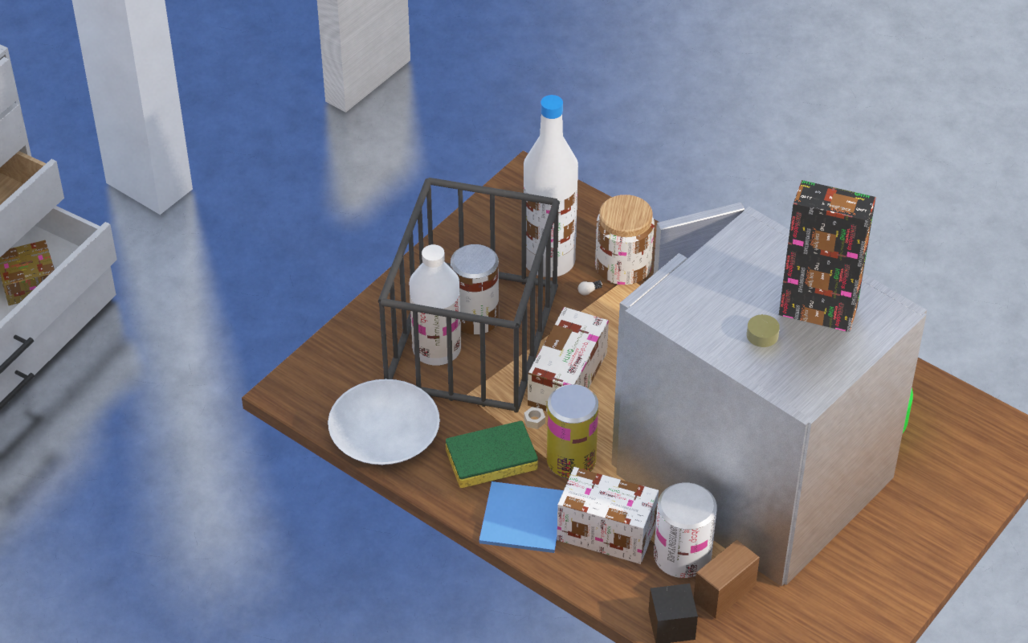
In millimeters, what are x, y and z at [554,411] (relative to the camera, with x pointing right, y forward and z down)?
(52, 2807, 117)

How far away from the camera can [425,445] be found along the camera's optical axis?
9.496ft

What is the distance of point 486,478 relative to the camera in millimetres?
2875

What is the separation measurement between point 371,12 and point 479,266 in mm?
1578

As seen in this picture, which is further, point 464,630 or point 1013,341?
point 1013,341

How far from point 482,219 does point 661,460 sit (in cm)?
59.1

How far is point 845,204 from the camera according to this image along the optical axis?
251.5 centimetres

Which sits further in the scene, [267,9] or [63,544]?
[267,9]

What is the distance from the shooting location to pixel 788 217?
14.201 feet

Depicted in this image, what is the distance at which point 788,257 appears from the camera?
2581 mm

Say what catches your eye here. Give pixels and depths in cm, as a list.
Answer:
- bulb (589, 287): 310.8 cm
- sponge (491, 454): 288.3 cm

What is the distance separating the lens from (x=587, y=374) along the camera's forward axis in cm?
296.3

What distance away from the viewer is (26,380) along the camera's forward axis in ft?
12.958

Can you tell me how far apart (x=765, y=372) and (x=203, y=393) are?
5.470 feet

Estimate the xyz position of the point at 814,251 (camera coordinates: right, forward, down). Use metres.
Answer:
(0.354, 2.559, -0.083)

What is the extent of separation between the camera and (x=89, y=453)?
391.3 centimetres

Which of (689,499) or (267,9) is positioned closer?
(689,499)

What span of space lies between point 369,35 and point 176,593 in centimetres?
133.2
